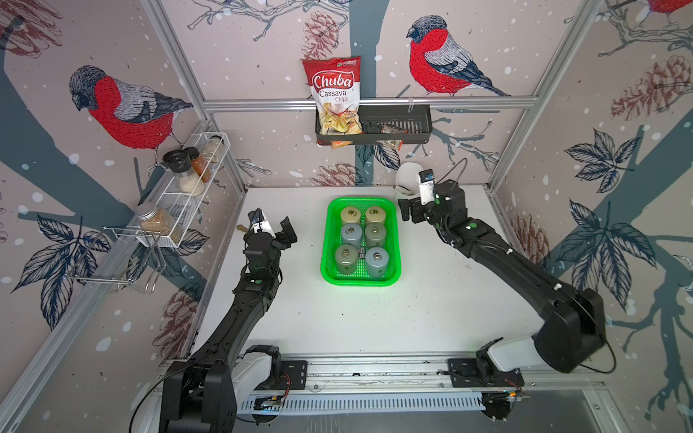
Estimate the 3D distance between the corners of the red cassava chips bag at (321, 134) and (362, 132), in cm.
14.1
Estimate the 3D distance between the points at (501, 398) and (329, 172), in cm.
100.2
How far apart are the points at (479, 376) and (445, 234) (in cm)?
43.0
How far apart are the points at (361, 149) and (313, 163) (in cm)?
23.0
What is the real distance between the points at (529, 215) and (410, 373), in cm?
73.6
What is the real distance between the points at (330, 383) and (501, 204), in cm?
102.3
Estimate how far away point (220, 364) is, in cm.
42.1
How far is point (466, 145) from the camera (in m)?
1.142
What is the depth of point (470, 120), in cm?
104.8
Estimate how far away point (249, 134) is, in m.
1.077
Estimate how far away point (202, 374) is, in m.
0.421
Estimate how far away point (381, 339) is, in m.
0.826
